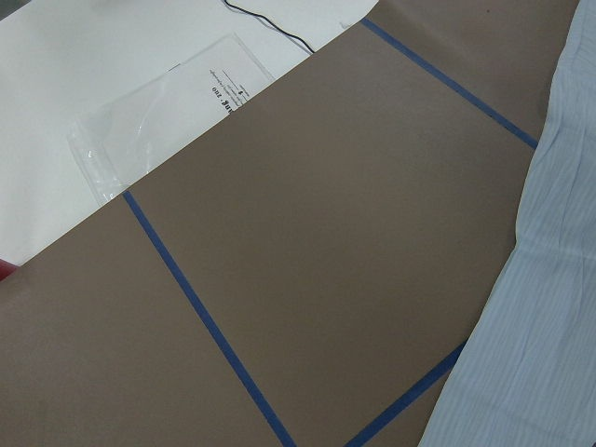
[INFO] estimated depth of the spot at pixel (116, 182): 69.6 centimeters.
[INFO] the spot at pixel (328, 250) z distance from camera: 47.7 centimeters.
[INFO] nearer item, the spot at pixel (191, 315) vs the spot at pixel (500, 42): The spot at pixel (191, 315).
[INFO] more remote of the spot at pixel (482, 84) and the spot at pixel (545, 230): The spot at pixel (482, 84).
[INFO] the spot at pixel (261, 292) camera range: 47.0 centimeters.
